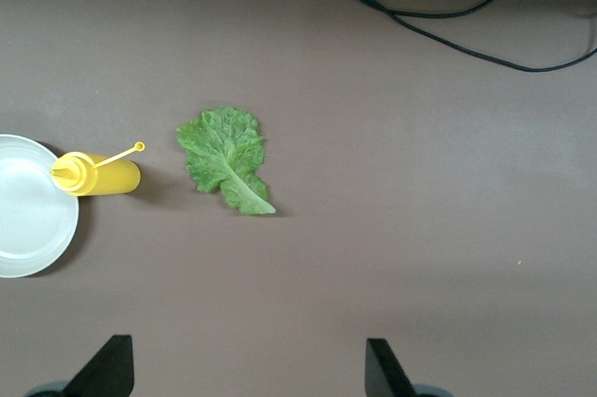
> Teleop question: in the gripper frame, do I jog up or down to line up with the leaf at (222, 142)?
In the gripper frame, pointing straight at the leaf at (222, 142) requires the gripper to move up.
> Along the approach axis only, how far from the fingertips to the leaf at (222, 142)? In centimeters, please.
Approximately 39.5 centimeters.
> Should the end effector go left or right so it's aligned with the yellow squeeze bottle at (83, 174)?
The yellow squeeze bottle at (83, 174)? left.
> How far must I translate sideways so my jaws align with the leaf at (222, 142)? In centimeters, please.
My estimate is 6.3 centimeters to the left.
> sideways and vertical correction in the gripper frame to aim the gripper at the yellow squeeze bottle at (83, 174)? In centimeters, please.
The gripper should go 19.1 centimeters to the left and 5.9 centimeters up.
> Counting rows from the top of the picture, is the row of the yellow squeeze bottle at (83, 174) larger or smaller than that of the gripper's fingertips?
The row number is smaller for the yellow squeeze bottle at (83, 174).
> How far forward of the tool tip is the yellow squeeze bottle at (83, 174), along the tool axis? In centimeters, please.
26.1 centimeters forward.
